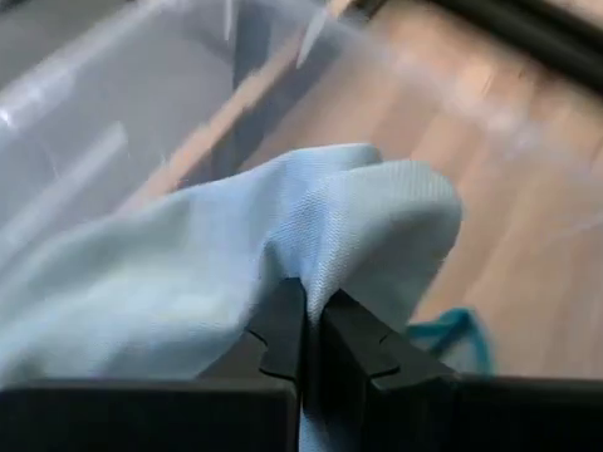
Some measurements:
Which of these two is further from the camera: the spot at (436, 207), the spot at (320, 116)? Answer in a sentence.
Comparing the spot at (320, 116) and the spot at (436, 207), the more distant object is the spot at (320, 116).
Tell me how far into the scene the spot at (423, 279) sits, measured from the camera. Round it. Answer in a sentence.
Measured from the camera, the spot at (423, 279) is 0.13 m away.
Need to know the nearer one: the spot at (364, 67) or the spot at (334, 258). Answer in a sentence.
Comparing how far the spot at (364, 67) and the spot at (334, 258) are from the camera, the nearer is the spot at (334, 258).
How far back from the lens is the spot at (498, 19)? Round it. Answer in a sentence.
The distance between the lens and the spot at (498, 19) is 0.40 m.
How far apart, point to point, are the spot at (364, 67) and the spot at (540, 190)? Round it. Answer in a sentence.
The actual distance between the spot at (364, 67) and the spot at (540, 190) is close to 0.18 m.
Quick one: depth of the spot at (540, 190)? Round it. Answer in a sentence.
From the viewpoint of this photo, the spot at (540, 190) is 0.34 m away.
Any idea how far the spot at (334, 258) is from the spot at (320, 116)? Round it. Answer in a sentence.
The distance separating the spot at (334, 258) and the spot at (320, 116) is roughly 0.25 m.
Straight-line distance, the spot at (498, 19) to the spot at (436, 207)? Round it. Answer in a sentence.
The distance from the spot at (498, 19) to the spot at (436, 207) is 0.38 m.
